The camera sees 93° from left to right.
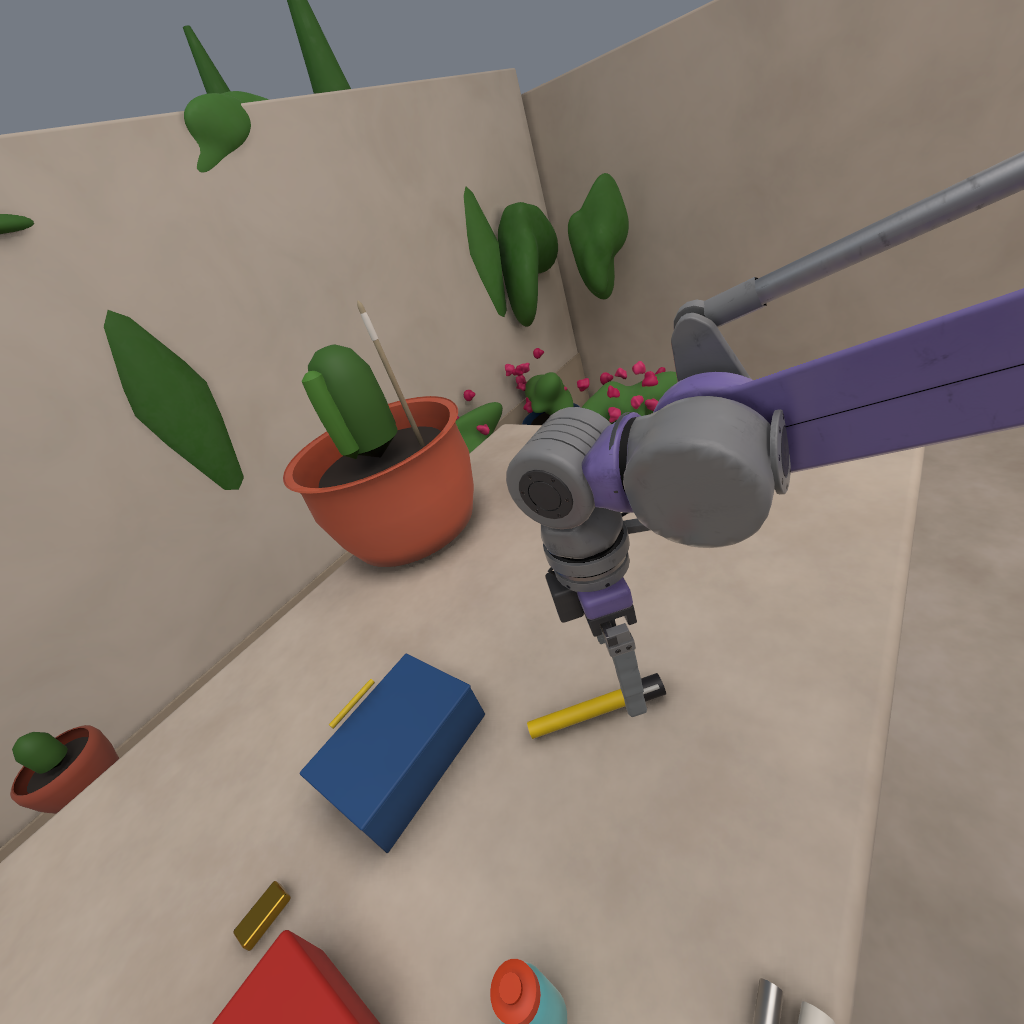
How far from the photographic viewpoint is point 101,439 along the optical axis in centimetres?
128.7

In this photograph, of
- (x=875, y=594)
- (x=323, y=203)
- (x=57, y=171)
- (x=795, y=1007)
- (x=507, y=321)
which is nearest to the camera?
(x=795, y=1007)

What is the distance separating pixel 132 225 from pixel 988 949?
7.915 feet

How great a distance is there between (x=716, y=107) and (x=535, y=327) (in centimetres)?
116.6

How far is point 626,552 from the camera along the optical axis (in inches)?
15.06

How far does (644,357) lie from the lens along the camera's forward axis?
2.794 m

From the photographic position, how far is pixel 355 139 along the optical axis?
171.6cm

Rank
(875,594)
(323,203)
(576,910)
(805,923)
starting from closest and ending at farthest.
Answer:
(805,923) < (576,910) < (875,594) < (323,203)

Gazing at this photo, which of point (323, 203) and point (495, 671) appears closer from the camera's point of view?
point (495, 671)

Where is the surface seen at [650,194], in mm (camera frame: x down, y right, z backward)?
(-1490, 650, -2278)

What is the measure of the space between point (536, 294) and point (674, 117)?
890 mm

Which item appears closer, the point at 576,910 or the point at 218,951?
the point at 576,910

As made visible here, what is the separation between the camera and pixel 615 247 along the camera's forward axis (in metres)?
2.288

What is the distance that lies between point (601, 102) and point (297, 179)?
1451 millimetres

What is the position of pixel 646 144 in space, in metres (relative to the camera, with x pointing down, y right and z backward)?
(-1.642, 0.601, -2.168)

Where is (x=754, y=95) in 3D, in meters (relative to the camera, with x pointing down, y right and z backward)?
(-1.610, 0.937, -1.875)

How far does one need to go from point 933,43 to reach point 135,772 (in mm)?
2830

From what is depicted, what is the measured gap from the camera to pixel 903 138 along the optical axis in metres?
1.726

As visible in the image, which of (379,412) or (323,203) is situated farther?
(323,203)

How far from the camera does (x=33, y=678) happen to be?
4.093 feet

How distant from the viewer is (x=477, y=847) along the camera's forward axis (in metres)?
0.502

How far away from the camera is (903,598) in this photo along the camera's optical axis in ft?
1.949
